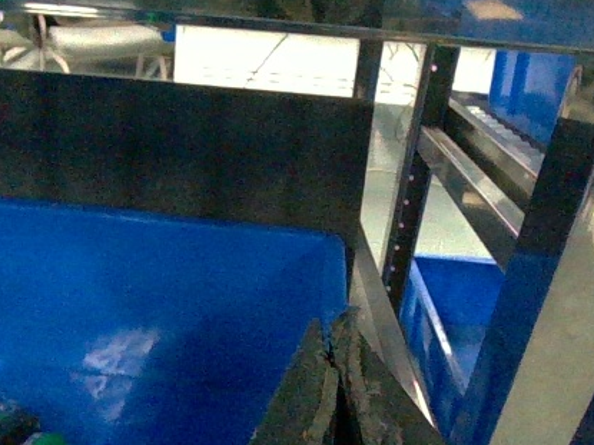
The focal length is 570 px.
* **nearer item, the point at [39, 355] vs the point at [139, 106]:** the point at [139, 106]
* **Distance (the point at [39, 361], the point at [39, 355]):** 0.7 cm
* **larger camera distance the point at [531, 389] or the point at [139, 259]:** the point at [139, 259]
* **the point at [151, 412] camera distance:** 50.4 cm
